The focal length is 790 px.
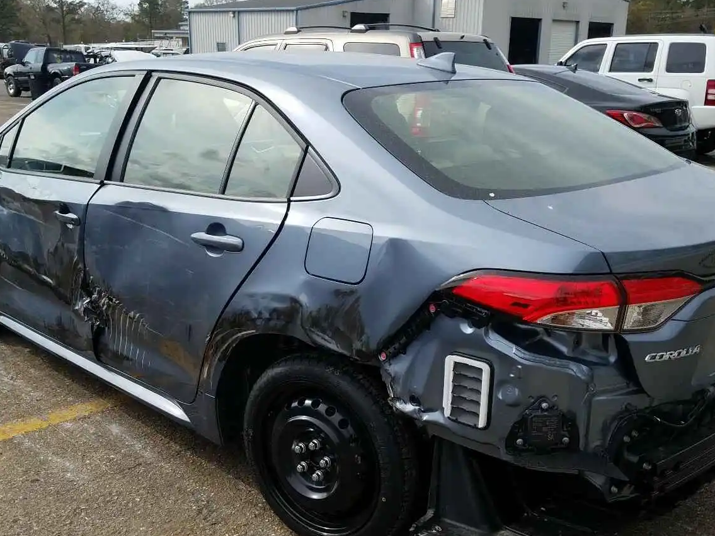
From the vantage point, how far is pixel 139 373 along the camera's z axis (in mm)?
3280

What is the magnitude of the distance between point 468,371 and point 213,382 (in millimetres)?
1136

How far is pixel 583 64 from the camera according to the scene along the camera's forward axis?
1334cm

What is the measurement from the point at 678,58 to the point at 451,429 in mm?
11352

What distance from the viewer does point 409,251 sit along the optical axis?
2.28 metres

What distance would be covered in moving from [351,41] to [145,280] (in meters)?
6.26

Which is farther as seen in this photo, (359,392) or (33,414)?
(33,414)

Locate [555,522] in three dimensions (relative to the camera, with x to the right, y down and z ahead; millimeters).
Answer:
(579, 744, 2284)

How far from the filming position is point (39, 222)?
3682 millimetres

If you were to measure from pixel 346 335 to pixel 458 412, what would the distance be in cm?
43

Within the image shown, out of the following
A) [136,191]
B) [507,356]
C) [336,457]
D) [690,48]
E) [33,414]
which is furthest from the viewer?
[690,48]

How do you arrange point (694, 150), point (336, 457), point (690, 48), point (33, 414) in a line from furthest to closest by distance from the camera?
1. point (690, 48)
2. point (694, 150)
3. point (33, 414)
4. point (336, 457)

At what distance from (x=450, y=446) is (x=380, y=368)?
31 centimetres

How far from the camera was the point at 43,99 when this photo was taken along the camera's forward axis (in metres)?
4.03

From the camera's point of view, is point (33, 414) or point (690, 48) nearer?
point (33, 414)

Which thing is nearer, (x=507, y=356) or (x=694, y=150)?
(x=507, y=356)

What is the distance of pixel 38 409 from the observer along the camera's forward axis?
385 cm

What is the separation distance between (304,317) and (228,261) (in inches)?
16.5

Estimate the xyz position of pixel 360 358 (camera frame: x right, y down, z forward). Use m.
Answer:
(0.01, 0.27, 2.38)

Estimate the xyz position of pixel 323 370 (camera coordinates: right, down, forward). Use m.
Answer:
(-0.11, 0.33, 2.51)

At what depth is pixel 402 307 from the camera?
2.27 metres

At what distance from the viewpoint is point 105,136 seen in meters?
3.46

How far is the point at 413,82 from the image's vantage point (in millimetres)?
3046
